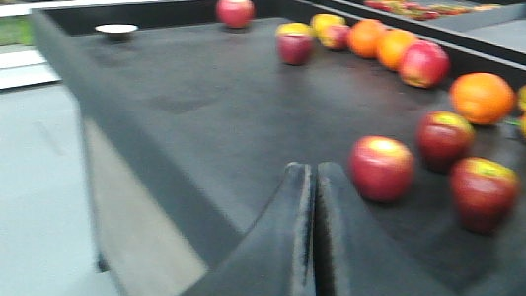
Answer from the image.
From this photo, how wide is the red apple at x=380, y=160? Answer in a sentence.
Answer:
The breadth of the red apple at x=380, y=160 is about 7.5 cm.
